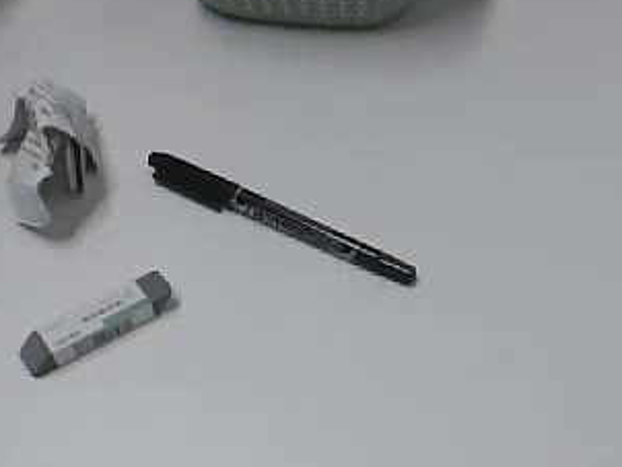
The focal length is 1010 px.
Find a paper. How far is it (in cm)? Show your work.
Pixel: (50, 136)
Edge pixels: (15, 160), (95, 142)
Span in pixels = sqrt((95 - 15)**2 + (160 - 142)**2) = 82 px
Actual span ~ 3.5 cm
Distance from the camera = focal length * actual span / span in pixels = 1010 * 3.5 / 82 = 43.1 cm
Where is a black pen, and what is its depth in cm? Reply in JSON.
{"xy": [215, 192], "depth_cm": 45.3}
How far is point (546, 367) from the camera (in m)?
0.404
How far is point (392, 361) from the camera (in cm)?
40.6
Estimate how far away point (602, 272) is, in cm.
43.2
